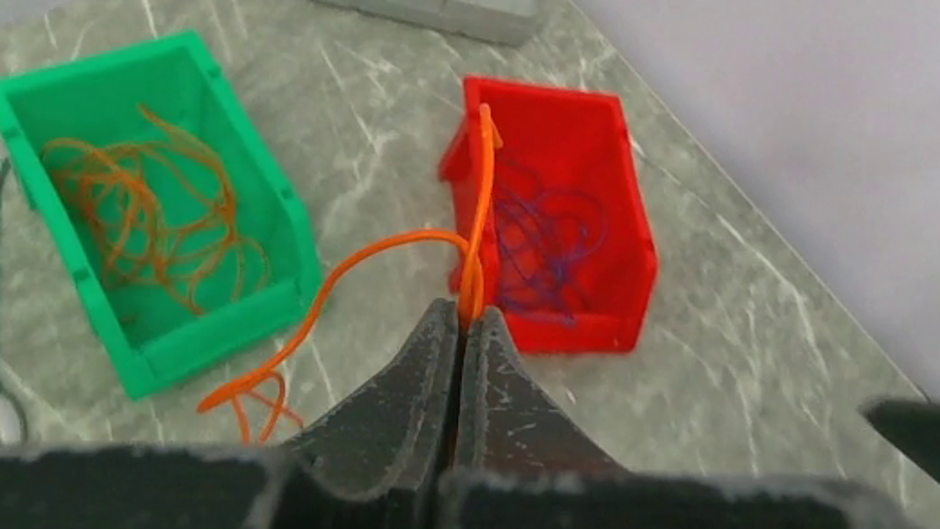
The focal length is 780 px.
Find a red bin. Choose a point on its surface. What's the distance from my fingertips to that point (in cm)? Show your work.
Where the fingertips would meet: pixel (471, 320), depth ≈ 14.9 cm
Red bin: pixel (565, 251), depth ≈ 57.6 cm
Ahead = object depth - fingertip depth = 57.6 - 14.9 = 42.7 cm
Right of the fingertips ≈ 5.2 cm
Down from the fingertips ≈ 0.0 cm
Total distance = sqrt(ahead^2 + right^2 + down^2) = sqrt(42.7^2 + 5.2^2 + 0.0^2) = 43.0 cm
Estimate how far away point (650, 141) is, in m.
0.670
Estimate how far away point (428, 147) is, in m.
0.587
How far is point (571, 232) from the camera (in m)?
0.582
